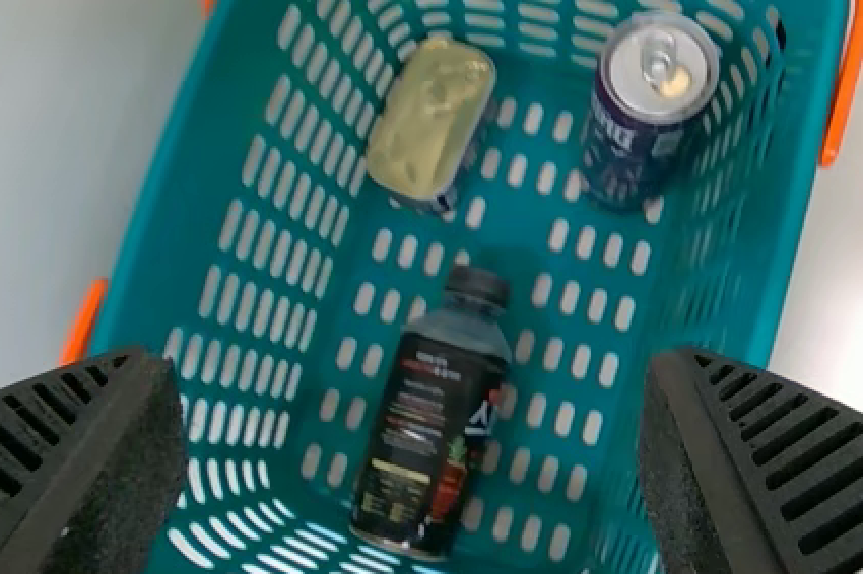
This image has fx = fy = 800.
1. Grasp planning: width of the bottle at pixel (429, 414) (cm)?
6.2
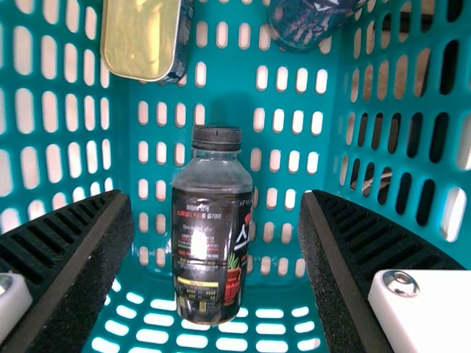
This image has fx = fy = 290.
2. Grasp planning: width of the black-capped bottle at pixel (209, 243) (cm)?
6.0
